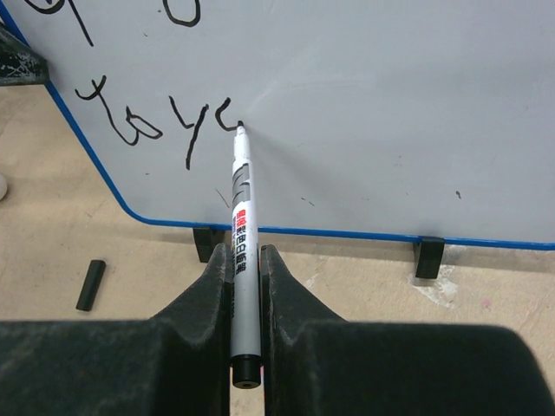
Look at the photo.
> For this image, determine the depth of pixel [284, 243]. In centimetres, please. No need to be exact. Digits only.
28
> Given 7 centimeters, is pixel [225, 287] nearer the camera than that? Yes or no?
no
> Checking: how far is pixel [487, 243] from my camera right now (centimetres)? No need to be exact. Digits only.
23
> Which is closer: pixel [150, 61], pixel [281, 185]?
pixel [150, 61]
> what depth is pixel [375, 237] at
In centimetres, please. No need to be exact. Digits only.
25
